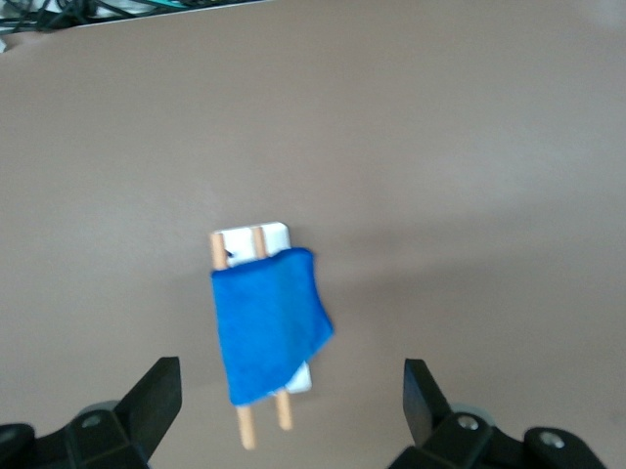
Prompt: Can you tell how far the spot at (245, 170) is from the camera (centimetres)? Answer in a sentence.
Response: In camera coordinates, the spot at (245, 170) has a depth of 53.9 cm.

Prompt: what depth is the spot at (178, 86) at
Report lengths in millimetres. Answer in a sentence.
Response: The camera sees the spot at (178, 86) at a depth of 534 mm.

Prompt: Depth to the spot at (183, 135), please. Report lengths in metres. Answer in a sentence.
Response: The z-distance from the camera to the spot at (183, 135) is 0.535 m.

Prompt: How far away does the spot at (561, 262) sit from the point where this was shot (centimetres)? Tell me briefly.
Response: The depth of the spot at (561, 262) is 56.1 cm.

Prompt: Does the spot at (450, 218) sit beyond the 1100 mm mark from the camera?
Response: no

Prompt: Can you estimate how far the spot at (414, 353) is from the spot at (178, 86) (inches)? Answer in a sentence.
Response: In the real scene, the spot at (178, 86) and the spot at (414, 353) are separated by 20.2 in, point to point.

